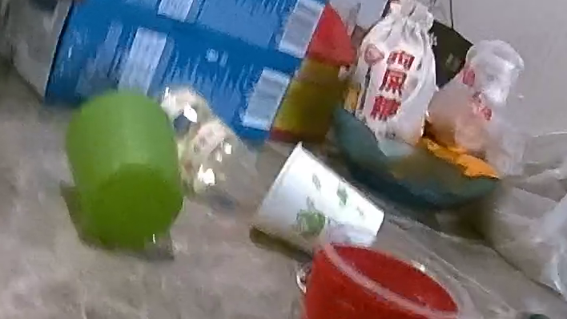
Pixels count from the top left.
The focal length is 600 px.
1. how wide would u say the green cup seen at [122, 155] is
(Unit: inches) Format: JSON
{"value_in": 2.4}
2. For my lab report, what is the width of the paper cup seen at [310, 206]? (Unit: inches) Format: JSON
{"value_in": 3.1}
